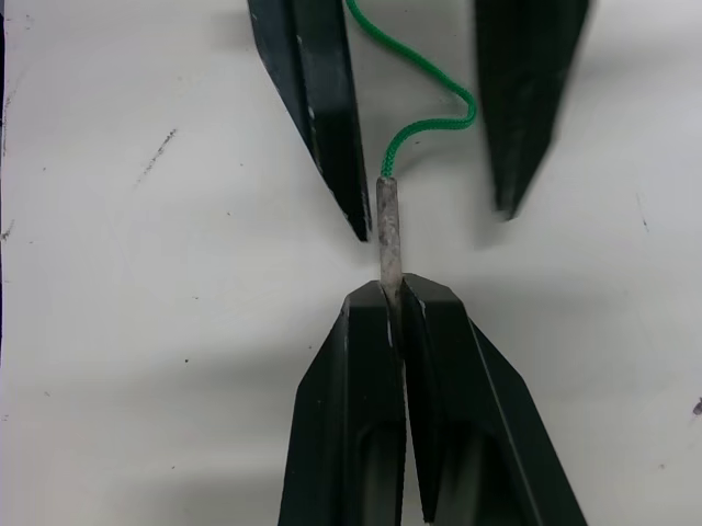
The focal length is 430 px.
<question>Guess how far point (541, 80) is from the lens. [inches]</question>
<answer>3.0 inches.</answer>
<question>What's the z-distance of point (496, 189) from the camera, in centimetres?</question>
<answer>8.8 centimetres.</answer>
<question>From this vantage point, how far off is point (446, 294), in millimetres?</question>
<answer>82 millimetres.</answer>
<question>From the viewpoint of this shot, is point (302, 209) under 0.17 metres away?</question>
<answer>Yes.</answer>
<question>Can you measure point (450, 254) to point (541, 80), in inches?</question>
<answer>1.8 inches.</answer>
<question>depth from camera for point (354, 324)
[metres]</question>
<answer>0.074 metres.</answer>
